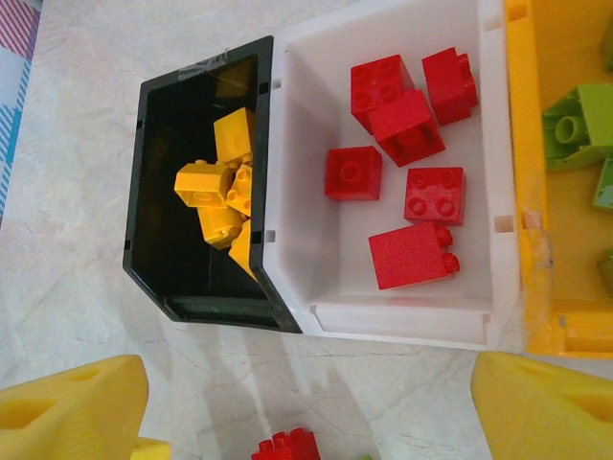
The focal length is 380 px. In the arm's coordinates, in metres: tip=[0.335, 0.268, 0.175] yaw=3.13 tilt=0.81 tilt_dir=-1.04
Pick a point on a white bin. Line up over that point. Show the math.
White bin: at (318, 261)
Going straight down, the gripper lands at: (419, 340)
Error right in the image ≈ -0.060 m
Error up in the image ≈ 0.046 m
Image right, in the arm's axes = (cos(yaw), sin(yaw)) = (cos(3.13), sin(3.13)) = (-1.000, 0.012)
Image up, in the arm's axes = (-sin(yaw), cos(yaw)) = (-0.012, -1.000)
Move = error right × image right + error up × image up = -0.060 × (-1.000, 0.012) + 0.046 × (-0.012, -1.000) = (0.059, -0.047) m
Goal = tip + move = (0.335, 0.268) + (0.059, -0.047) = (0.394, 0.221) m
Length of the move = √(0.059² + (-0.047)²) = 0.075 m
Lined up before the move (within 0.02 m)? 0.075 ≥ 0.02, so no
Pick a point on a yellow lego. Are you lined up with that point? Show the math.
Yellow lego: at (203, 182)
Going straight down, the gripper lands at: (419, 340)
Error right in the image ≈ -0.131 m
Error up in the image ≈ 0.102 m
Image right, in the arm's axes = (cos(yaw), sin(yaw)) = (cos(3.13), sin(3.13)) = (-1.000, 0.012)
Image up, in the arm's axes = (-sin(yaw), cos(yaw)) = (-0.012, -1.000)
Move = error right × image right + error up × image up = -0.131 × (-1.000, 0.012) + 0.102 × (-0.012, -1.000) = (0.130, -0.104) m
Goal = tip + move = (0.335, 0.268) + (0.130, -0.104) = (0.465, 0.164) m
Length of the move = √(0.130² + (-0.104)²) = 0.166 m
Lined up (within 0.02 m)? 0.166 ≥ 0.02, so no
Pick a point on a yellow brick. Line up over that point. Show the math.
Yellow brick: at (239, 194)
Going straight down, the gripper lands at: (419, 340)
Error right in the image ≈ -0.115 m
Error up in the image ≈ 0.098 m
Image right, in the arm's axes = (cos(yaw), sin(yaw)) = (cos(3.13), sin(3.13)) = (-1.000, 0.012)
Image up, in the arm's axes = (-sin(yaw), cos(yaw)) = (-0.012, -1.000)
Move = error right × image right + error up × image up = -0.115 × (-1.000, 0.012) + 0.098 × (-0.012, -1.000) = (0.114, -0.099) m
Goal = tip + move = (0.335, 0.268) + (0.114, -0.099) = (0.449, 0.169) m
Length of the move = √(0.114² + (-0.099)²) = 0.151 m
Lined up before the move (within 0.02 m)? 0.151 ≥ 0.02, so no
